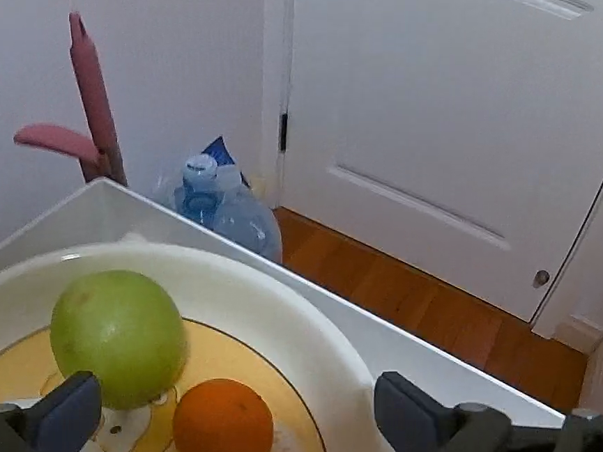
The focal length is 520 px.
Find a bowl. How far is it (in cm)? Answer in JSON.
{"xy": [217, 292], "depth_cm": 22.2}
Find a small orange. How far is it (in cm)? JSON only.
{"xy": [220, 424], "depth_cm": 17.0}
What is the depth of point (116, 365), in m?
0.177
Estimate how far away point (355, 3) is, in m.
0.966
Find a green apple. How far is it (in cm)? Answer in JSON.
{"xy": [116, 323], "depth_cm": 17.9}
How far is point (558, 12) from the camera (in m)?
0.716
